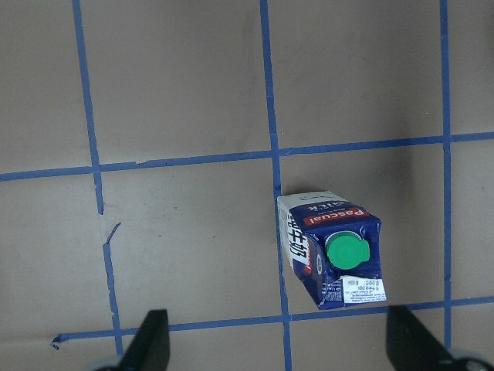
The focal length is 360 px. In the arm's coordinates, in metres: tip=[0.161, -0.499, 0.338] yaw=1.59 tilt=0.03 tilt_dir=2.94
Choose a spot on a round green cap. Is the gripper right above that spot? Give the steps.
Round green cap: pixel (347, 250)
Spot straight below the gripper: (256, 211)
Gap right in the picture ≈ 0.074 m
Gap up in the picture ≈ -0.007 m
Picture right, in the arm's axes = (cos(yaw), sin(yaw)) = (cos(1.59), sin(1.59)) = (-0.019, 1.000)
Picture up, in the arm's axes = (-sin(yaw), cos(yaw)) = (-1.000, -0.019)
Move = gap right × picture right + gap up × picture up = 0.074 × (-0.019, 1.000) + (-0.007) × (-1.000, -0.019) = (0.006, 0.074) m
New position = tip + move = (0.161, -0.499) + (0.006, 0.074) = (0.167, -0.425) m
Distance to move = √(0.006² + 0.074²) = 0.074 m
Lined up (within 0.02 m)? 0.074 ≥ 0.02, so no
